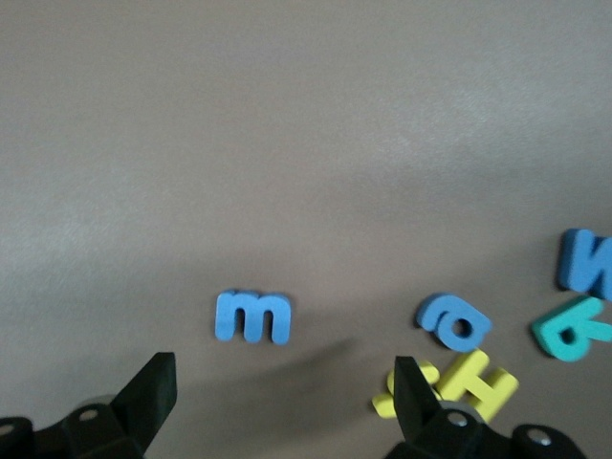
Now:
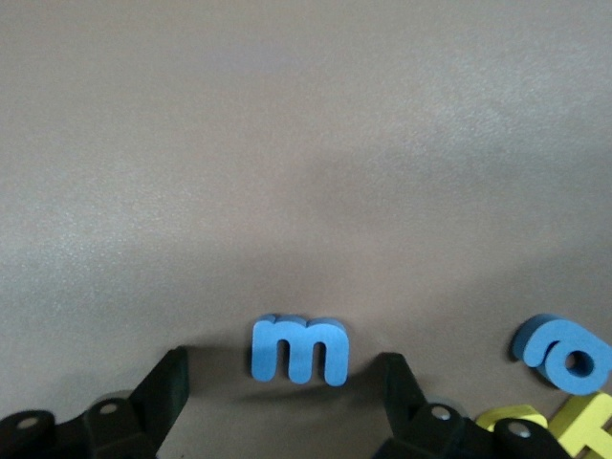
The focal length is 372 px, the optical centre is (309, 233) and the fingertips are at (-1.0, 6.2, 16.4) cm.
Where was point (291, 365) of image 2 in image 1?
[246, 328]
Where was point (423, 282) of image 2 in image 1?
[349, 267]
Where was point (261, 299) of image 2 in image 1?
[224, 277]
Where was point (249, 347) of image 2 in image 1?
[213, 314]
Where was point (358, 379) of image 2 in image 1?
[297, 339]
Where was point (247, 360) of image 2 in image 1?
[212, 324]
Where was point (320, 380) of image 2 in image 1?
[268, 339]
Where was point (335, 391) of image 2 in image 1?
[279, 349]
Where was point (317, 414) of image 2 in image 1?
[266, 367]
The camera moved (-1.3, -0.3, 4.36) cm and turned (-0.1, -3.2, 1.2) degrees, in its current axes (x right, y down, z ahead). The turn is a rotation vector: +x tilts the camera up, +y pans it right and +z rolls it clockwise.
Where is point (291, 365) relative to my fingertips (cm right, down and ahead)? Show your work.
Match in image 1: (246, 328)
Lens distortion: small
Corrected for the turn = (246, 328) rotated by (0.1, 3.2, -1.2) degrees = (269, 328)
Disparity in y = 328 - 365 = -37 px
Pixels from centre = 328 - 233 = 95 px
Depth = (focal length * move down - pixels from centre * move ahead) / disparity = (372 * (-0.3) - 95 * 4.36) / (-37) = (-111.6 - 414.2) / (-37) = -525.8 / (-37) = 14.2 cm
Right of the camera = (x - centre x) * depth / focal length = (291 - 309) * 14.2 / 372 = -0.7 cm
Down from the camera = (y - centre y) * depth / focal length = (365 - 233) * 14.2 / 372 = 5.0 cm
From the fingertips = (right, down, depth) - fingertips = (-0.7, 5.0, 14.2) - (-1.0, 6.2, 16.4) = (0.3, -1.2, -2.2) cm
Between the fingers? maybe
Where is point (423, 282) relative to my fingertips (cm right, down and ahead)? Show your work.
Match in image 1: (349, 267)
Lens distortion: small
Corrected for the turn = (349, 267) rotated by (0.1, 3.2, -1.2) degrees = (371, 266)
Disparity in x = 371 - 423 = -52 px
Pixels from centre = 371 - 309 = 62 px
Depth = (focal length * move right - pixels from centre * move ahead) / disparity = (372 * (-1.3) - 62 * 4.36) / (-52) = (-483.6 - 270.32) / (-52) = -753.92 / (-52) = 14.5 cm
Right of the camera = (x - centre x) * depth / focal length = (423 - 309) * 14.5 / 372 = 4.4 cm
Down from the camera = (y - centre y) * depth / focal length = (282 - 233) * 14.5 / 372 = 1.9 cm
From the fingertips = (right, down, depth) - fingertips = (4.4, 1.9, 14.5) - (-1.0, 6.2, 16.4) = (5.4, -4.3, -1.9) cm
Between the fingers? no
